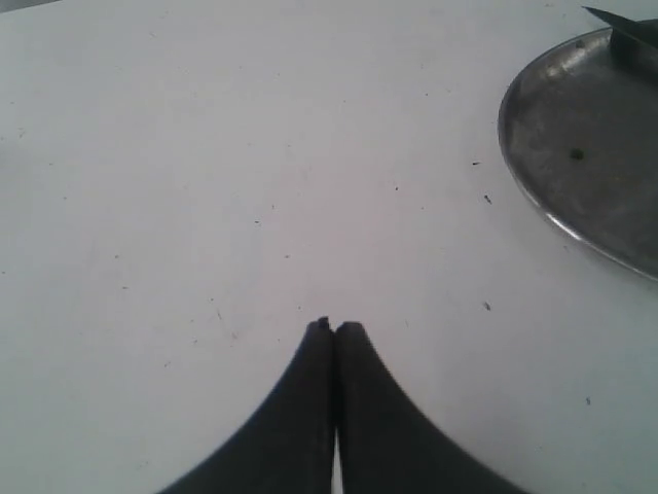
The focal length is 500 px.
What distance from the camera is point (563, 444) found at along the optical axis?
20.1cm

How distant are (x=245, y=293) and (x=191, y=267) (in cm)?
4.1

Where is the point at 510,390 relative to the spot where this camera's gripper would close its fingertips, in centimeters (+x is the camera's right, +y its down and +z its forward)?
(7.7, 3.9, 9.8)

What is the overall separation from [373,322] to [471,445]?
0.229 ft

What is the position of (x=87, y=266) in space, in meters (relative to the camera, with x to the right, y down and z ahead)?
(-0.143, 0.025, 0.305)

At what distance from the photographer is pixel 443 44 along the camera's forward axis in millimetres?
433

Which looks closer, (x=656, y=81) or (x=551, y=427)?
(x=551, y=427)

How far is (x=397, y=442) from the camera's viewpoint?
0.231 ft

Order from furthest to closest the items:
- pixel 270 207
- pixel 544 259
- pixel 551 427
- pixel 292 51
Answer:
pixel 292 51
pixel 270 207
pixel 544 259
pixel 551 427

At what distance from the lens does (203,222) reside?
31.7 cm

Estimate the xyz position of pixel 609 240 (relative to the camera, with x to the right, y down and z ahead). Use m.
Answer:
(0.145, 0.008, 0.262)

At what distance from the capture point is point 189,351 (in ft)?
0.831

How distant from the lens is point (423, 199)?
1.005 ft

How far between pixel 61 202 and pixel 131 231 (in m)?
0.069

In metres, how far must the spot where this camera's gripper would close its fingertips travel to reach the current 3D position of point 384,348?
0.125

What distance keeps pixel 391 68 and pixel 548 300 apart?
0.802 ft

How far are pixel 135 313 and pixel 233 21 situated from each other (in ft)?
1.187

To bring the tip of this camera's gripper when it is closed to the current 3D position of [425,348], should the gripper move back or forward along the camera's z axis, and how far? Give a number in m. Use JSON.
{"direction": "forward", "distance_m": 0.117}

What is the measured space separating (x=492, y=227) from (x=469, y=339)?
0.074 meters

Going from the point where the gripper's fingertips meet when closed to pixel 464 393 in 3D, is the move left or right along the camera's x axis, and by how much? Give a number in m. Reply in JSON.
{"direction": "right", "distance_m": 0.057}

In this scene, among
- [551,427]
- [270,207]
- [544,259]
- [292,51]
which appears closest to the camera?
[551,427]

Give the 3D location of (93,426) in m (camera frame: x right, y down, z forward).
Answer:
(-0.106, 0.092, 0.233)

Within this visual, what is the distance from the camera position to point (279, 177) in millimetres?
338

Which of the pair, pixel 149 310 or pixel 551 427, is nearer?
pixel 551 427

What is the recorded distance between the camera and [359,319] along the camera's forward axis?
0.253 metres

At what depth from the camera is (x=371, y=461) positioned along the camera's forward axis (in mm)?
65

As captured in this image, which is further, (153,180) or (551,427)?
(153,180)
